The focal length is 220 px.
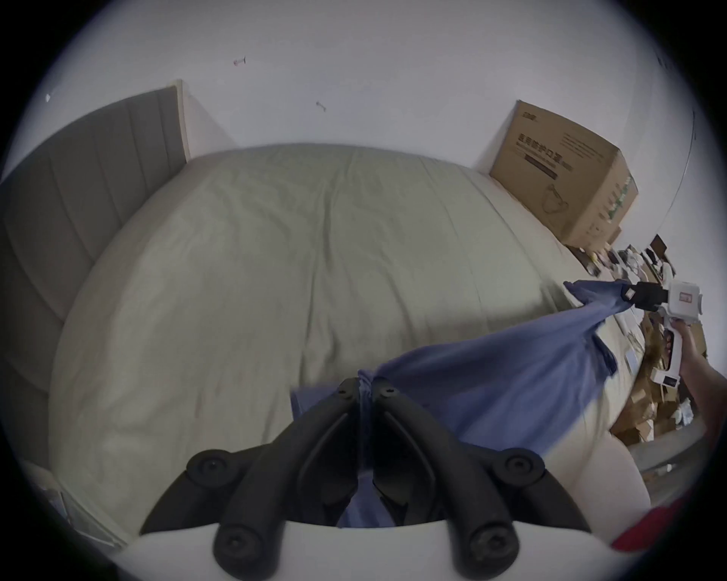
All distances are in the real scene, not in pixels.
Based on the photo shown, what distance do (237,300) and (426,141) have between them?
102.3 cm

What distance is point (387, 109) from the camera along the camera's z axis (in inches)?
27.00

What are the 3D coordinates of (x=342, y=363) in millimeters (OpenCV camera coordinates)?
(-22, 75, 216)

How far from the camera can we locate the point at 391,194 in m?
0.49

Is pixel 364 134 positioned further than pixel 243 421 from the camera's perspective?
Yes

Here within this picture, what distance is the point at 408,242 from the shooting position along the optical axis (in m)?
0.37

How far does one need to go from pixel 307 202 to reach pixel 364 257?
0.643 feet

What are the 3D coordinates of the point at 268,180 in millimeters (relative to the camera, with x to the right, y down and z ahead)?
(-239, -279, 463)

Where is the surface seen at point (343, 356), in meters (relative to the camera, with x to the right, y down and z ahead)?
(-0.022, 0.069, 0.221)

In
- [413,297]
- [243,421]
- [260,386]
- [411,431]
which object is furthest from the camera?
[413,297]

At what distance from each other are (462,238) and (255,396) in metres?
0.45

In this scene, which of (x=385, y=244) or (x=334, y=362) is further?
(x=385, y=244)

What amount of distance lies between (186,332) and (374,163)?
697mm

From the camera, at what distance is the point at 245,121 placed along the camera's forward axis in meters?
0.60

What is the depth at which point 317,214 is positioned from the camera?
0.38 m

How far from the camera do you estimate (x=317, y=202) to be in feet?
1.35

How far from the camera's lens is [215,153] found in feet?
2.07

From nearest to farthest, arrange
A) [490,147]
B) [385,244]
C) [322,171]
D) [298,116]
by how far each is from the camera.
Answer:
[385,244] < [322,171] < [298,116] < [490,147]

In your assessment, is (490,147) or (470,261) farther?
(490,147)

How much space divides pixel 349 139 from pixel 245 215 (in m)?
0.68

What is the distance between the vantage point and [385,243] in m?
0.36

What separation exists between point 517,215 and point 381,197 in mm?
542

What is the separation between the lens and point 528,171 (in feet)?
2.36
